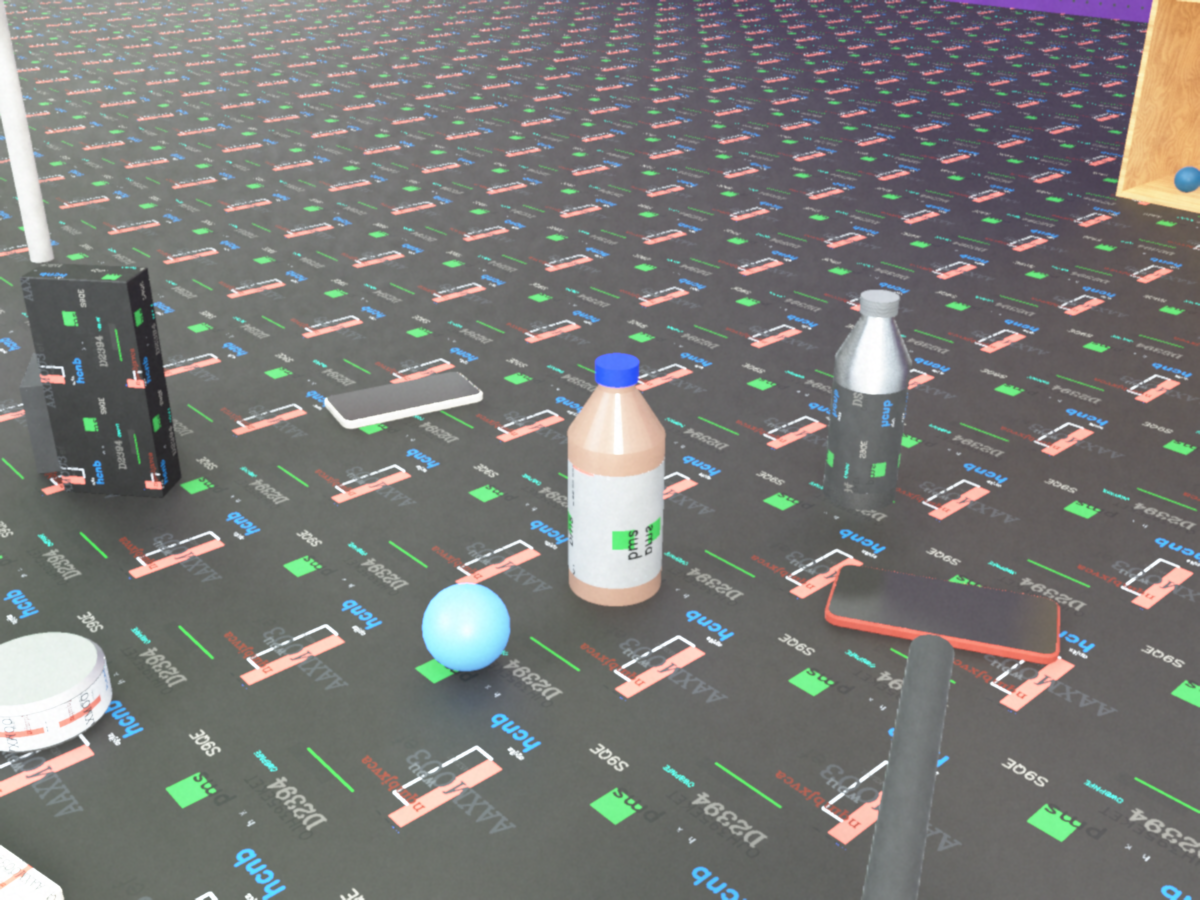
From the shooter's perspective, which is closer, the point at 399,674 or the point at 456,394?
the point at 399,674

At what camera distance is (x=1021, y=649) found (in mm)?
847

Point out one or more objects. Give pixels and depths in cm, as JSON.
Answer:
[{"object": "phone", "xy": [946, 613], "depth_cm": 88.6}]

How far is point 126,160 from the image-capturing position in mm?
2123

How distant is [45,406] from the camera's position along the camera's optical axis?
106.6cm

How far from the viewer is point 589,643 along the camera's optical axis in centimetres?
86.6

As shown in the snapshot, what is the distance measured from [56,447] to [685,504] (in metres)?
0.527

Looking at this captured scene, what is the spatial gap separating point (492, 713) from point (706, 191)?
131.3 cm

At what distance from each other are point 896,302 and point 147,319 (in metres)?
0.596

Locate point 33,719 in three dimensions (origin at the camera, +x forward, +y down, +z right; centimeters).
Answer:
(74.9, 16.1, -33.9)

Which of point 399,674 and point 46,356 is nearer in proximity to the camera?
point 399,674

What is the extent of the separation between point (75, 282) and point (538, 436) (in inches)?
16.36

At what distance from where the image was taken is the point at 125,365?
999 millimetres

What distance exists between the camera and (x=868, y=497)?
103.3cm

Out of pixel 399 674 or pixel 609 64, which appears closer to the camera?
pixel 399 674

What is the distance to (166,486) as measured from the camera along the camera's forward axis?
1.055 meters

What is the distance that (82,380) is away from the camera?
1010 millimetres

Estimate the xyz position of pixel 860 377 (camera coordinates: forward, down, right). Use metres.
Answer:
(0.989, -0.057, 0.206)
